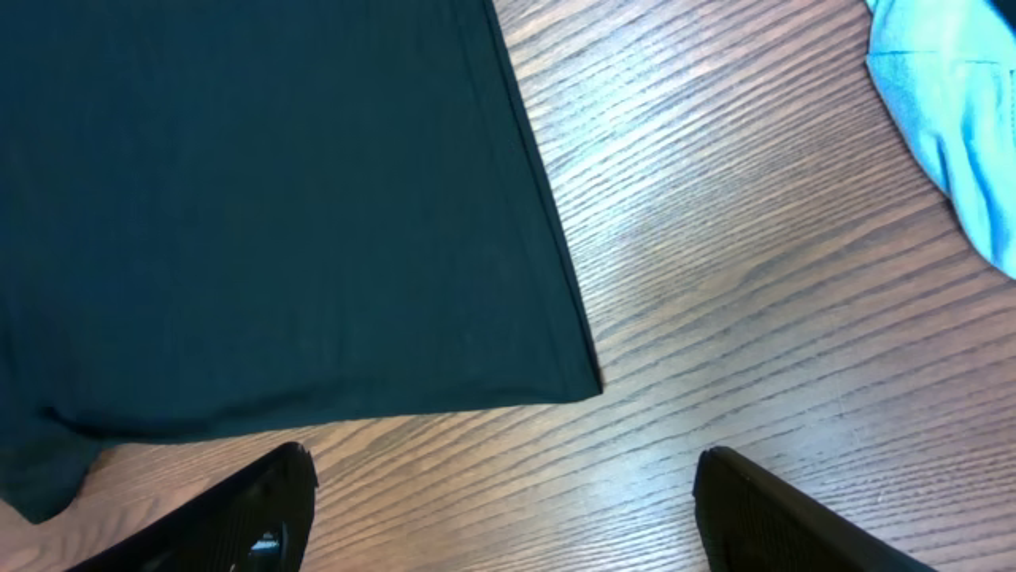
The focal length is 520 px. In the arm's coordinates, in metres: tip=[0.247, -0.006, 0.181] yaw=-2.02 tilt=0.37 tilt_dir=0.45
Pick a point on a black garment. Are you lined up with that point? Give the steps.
Black garment: at (283, 255)
Spot straight below the gripper: (609, 280)
Gap right in the image ≈ -0.211 m
Gap up in the image ≈ 0.003 m
Image right, in the arm's axes = (cos(yaw), sin(yaw)) = (cos(-2.02), sin(-2.02)) = (-0.434, -0.901)
Image up, in the arm's axes = (-sin(yaw), cos(yaw)) = (0.901, -0.434)
Move = gap right × image right + gap up × image up = -0.211 × (-0.434, -0.901) + 0.003 × (0.901, -0.434) = (0.094, 0.189) m
New position = tip + move = (0.247, -0.006) + (0.094, 0.189) = (0.341, 0.183) m
Length of the move = √(0.094² + 0.189²) = 0.211 m
Lined up (within 0.02 m)? 0.211 ≥ 0.02, so no
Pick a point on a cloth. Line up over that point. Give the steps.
Cloth: at (943, 42)
Spot straight below the gripper: (609, 280)
Gap right in the image ≈ 0.126 m
Gap up in the image ≈ 0.106 m
Image right, in the arm's axes = (cos(yaw), sin(yaw)) = (cos(-2.02), sin(-2.02)) = (-0.434, -0.901)
Image up, in the arm's axes = (-sin(yaw), cos(yaw)) = (0.901, -0.434)
Move = gap right × image right + gap up × image up = 0.126 × (-0.434, -0.901) + 0.106 × (0.901, -0.434) = (0.041, -0.160) m
New position = tip + move = (0.247, -0.006) + (0.041, -0.160) = (0.288, -0.166) m
Length of the move = √(0.041² + (-0.160)²) = 0.165 m
Lined up before the move (within 0.02 m)? 0.165 ≥ 0.02, so no
